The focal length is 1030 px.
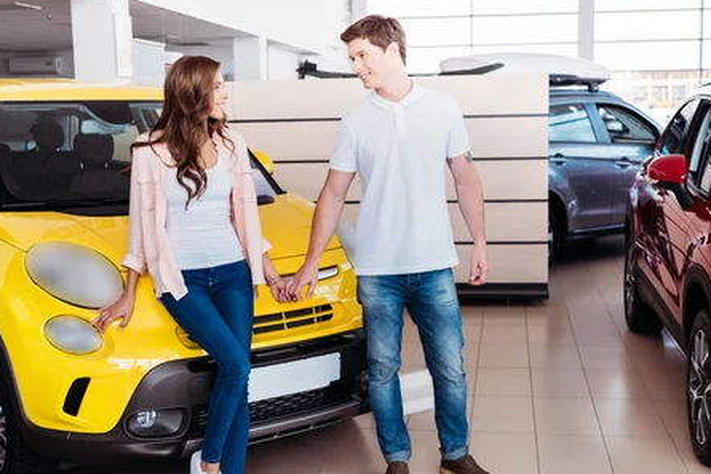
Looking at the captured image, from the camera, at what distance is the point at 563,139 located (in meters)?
7.88

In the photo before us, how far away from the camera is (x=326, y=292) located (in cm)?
347

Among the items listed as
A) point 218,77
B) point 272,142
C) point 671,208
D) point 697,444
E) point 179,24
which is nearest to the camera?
point 218,77

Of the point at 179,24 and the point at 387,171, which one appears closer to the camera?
the point at 387,171

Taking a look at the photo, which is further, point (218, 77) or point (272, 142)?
point (272, 142)

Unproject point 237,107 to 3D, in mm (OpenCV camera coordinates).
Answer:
(-767, -839, 6708)

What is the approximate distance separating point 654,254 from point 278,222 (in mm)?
1826

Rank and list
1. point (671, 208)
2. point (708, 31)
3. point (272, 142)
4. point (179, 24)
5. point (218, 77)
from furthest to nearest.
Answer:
1. point (708, 31)
2. point (179, 24)
3. point (272, 142)
4. point (671, 208)
5. point (218, 77)

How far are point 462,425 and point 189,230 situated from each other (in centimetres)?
116

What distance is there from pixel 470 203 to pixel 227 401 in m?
1.00

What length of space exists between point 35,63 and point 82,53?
31.3ft

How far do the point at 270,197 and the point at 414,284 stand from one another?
3.43 feet

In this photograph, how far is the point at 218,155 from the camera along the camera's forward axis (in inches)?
121

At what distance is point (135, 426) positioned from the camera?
308 centimetres

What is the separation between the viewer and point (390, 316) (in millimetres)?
3260

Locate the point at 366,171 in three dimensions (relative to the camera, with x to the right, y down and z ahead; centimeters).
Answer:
(3, -20, 321)

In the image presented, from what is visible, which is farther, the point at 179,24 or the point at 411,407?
the point at 179,24

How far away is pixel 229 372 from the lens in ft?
9.73

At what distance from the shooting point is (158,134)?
2996 millimetres

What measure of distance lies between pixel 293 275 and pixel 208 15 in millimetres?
10648

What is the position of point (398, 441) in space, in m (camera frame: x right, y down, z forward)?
(0.14, 0.68, 3.43)

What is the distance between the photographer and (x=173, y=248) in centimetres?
300

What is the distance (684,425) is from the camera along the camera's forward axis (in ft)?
13.3
